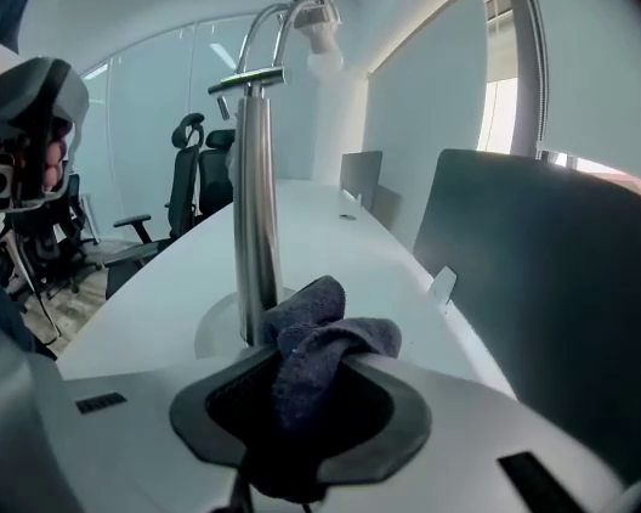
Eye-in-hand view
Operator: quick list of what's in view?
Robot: A dark cloth, a black gripper, a shiny metal pole, a long white desk, dark divider panels, black office chairs, a hand holding a device, and windows with blinds.
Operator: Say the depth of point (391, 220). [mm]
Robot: 872 millimeters.
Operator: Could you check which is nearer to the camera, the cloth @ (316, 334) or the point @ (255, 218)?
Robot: The cloth.
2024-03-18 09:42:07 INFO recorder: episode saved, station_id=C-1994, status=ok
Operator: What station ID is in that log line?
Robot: The station ID is C-1994.
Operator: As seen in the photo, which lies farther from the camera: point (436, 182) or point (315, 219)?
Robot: Point (315, 219).
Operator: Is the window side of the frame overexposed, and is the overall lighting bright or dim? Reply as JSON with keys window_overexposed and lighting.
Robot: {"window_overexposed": true, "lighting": "bright"}
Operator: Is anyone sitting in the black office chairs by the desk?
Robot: No, they're empty.
